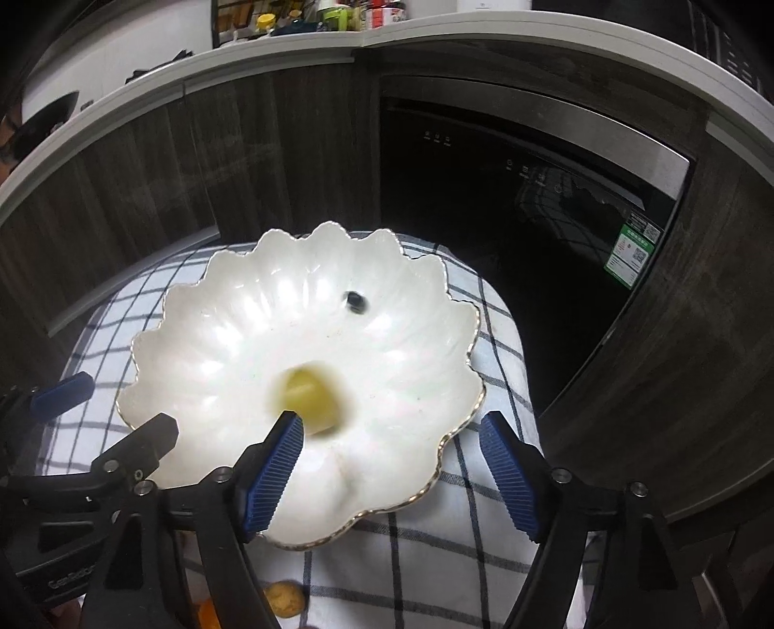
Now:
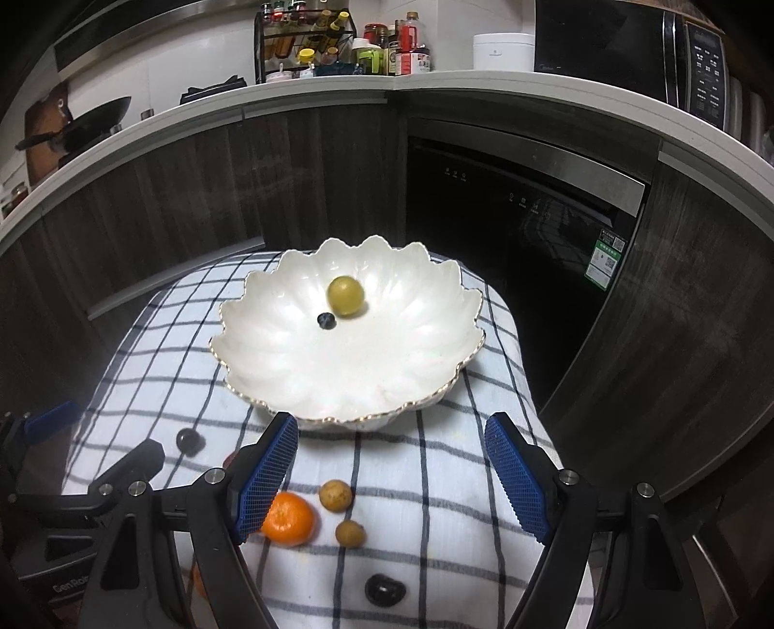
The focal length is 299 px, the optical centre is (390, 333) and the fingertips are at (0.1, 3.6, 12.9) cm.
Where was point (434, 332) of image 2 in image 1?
[409, 360]
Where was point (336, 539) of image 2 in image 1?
out of view
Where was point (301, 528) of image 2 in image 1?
out of view
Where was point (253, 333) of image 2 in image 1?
[175, 369]
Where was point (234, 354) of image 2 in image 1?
[146, 407]
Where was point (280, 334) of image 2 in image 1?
[210, 366]
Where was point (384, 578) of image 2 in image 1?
out of view
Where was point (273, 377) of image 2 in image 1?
[200, 431]
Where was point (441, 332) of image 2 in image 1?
[420, 360]
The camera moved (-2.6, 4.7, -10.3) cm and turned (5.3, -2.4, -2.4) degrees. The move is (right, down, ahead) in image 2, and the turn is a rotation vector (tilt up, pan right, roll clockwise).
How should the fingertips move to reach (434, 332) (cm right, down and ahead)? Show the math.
In image 1: (409, 360)
Lens distortion: small
Without the rotation = (409, 360) rotated by (-5.3, 2.4, 2.4) degrees = (420, 389)
Disparity in y = 389 − 332 = 57 px
Pixels from centre = 389 − 333 = 56 px
Depth = (focal length × move down − pixels from centre × move ahead) / disparity = (299 × 4.7 − 56 × (-10.3)) / 57 = (1405.3 − (-576.8)) / 57 = 1982.1 / 57 = 34.8 cm
Right of the camera = (x − centre x) × depth / focal length = (434 − 390) × 34.8 / 299 = 5.1 cm
Down from the camera = (y − centre y) × depth / focal length = (332 − 333) × 34.8 / 299 = -0.1 cm
From the fingertips = (right, down, depth) − fingertips = (5.1, -0.1, 34.8) − (0.1, 3.6, 12.9) = (5.0, -3.7, 21.9) cm
Between the fingers? no
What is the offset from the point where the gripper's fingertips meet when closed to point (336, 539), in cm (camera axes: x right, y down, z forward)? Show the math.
In image 1: out of view, so can't triangulate
Depth ≈ 18.4 cm
Right of the camera ≈ -4.1 cm
Down from the camera ≈ 15.6 cm
From the fingertips = (right, down, depth) − fingertips = (-4.1, 15.6, 18.4) − (0.1, 3.6, 12.9) = (-4.2, 12.0, 5.5) cm
Between the fingers? no
